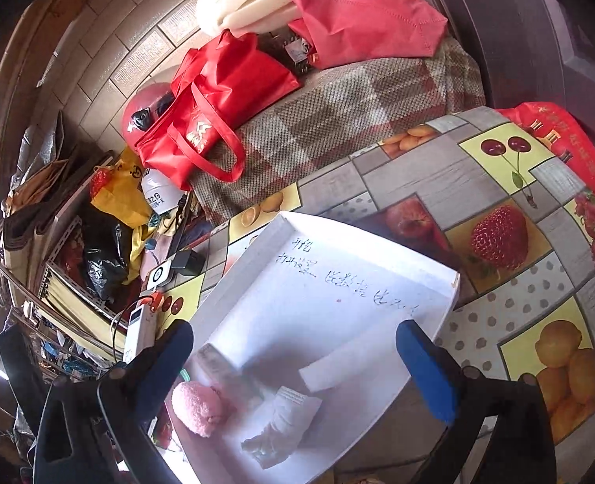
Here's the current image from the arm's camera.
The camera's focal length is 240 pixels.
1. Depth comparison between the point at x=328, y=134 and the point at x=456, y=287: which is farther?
the point at x=328, y=134
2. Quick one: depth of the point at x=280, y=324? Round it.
26 centimeters
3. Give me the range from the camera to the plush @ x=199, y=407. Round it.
20 centimeters
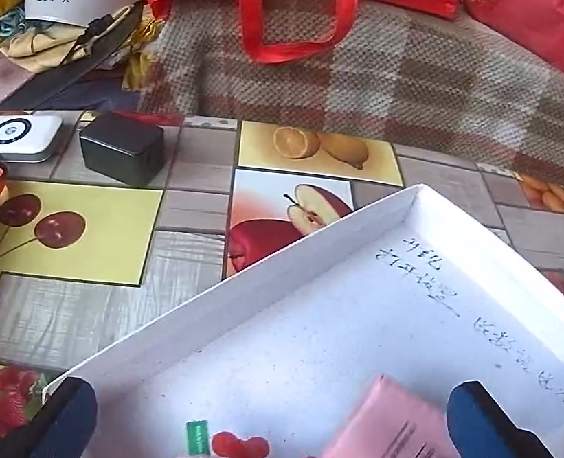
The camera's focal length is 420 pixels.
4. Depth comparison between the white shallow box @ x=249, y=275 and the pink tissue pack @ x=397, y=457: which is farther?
the white shallow box
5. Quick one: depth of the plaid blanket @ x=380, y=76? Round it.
49 centimeters
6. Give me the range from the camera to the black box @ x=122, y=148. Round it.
30 centimeters
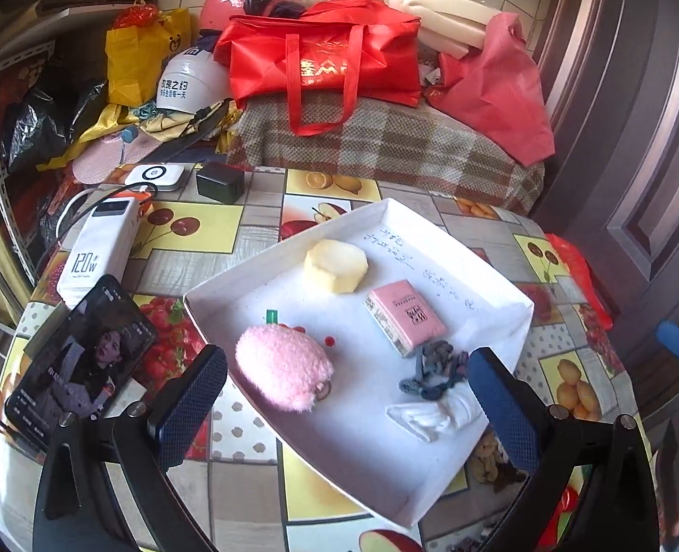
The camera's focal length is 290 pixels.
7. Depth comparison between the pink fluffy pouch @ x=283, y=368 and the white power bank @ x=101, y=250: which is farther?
the white power bank
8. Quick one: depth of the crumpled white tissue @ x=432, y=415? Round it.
19 centimeters
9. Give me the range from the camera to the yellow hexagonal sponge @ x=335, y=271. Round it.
29 centimeters
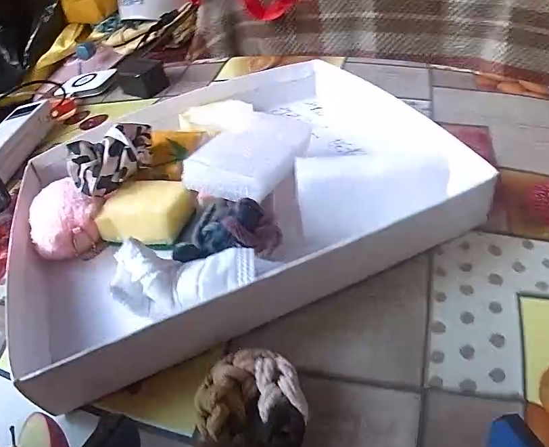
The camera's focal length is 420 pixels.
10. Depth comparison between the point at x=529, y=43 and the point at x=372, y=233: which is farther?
the point at x=529, y=43
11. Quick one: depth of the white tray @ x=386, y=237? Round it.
21 centimeters
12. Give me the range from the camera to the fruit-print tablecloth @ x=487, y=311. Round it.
21 centimeters
